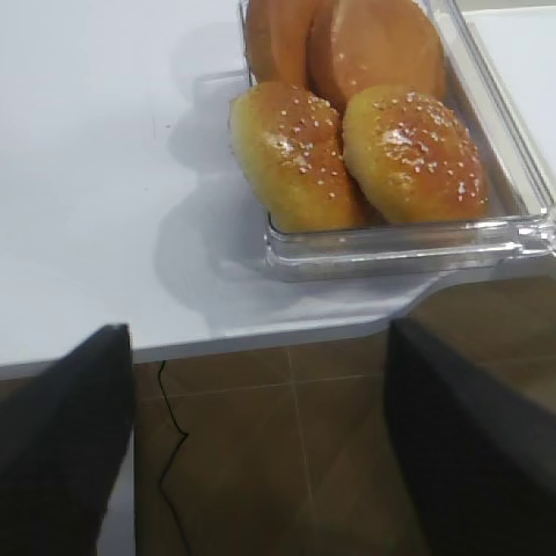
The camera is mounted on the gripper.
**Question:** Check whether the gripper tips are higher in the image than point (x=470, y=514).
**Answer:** yes

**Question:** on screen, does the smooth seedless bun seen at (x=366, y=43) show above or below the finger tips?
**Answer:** above

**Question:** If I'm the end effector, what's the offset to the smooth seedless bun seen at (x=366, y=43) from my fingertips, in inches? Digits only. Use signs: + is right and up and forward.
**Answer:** [2.5, 2.5, 9.3]

